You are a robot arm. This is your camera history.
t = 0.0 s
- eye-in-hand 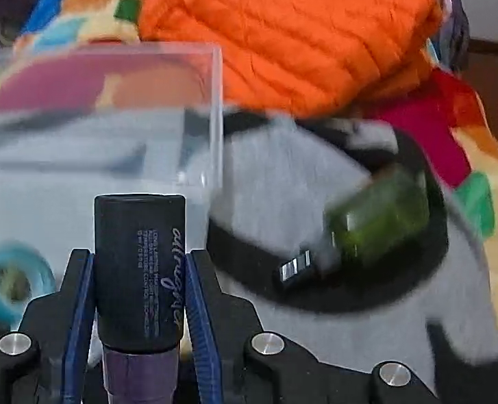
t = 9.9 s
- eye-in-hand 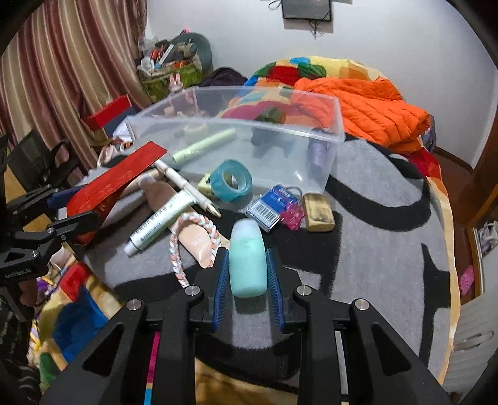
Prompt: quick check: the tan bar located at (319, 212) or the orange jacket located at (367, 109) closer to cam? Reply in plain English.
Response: That's the tan bar.

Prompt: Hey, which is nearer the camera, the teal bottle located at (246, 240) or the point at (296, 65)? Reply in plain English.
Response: The teal bottle located at (246, 240), it seems.

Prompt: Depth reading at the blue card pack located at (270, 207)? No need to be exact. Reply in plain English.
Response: 7 inches or so.

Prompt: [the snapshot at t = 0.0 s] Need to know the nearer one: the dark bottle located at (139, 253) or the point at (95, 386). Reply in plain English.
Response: The dark bottle located at (139, 253) sits closer.

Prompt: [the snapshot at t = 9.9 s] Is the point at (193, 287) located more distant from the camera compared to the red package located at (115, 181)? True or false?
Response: False

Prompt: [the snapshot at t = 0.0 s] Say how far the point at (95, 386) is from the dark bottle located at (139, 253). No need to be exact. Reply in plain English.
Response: Roughly 4 inches.

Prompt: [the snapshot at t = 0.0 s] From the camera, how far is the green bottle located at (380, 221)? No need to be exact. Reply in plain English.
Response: Depth: 9 inches.

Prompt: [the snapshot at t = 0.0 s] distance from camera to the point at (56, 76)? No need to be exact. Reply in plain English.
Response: Roughly 12 inches.

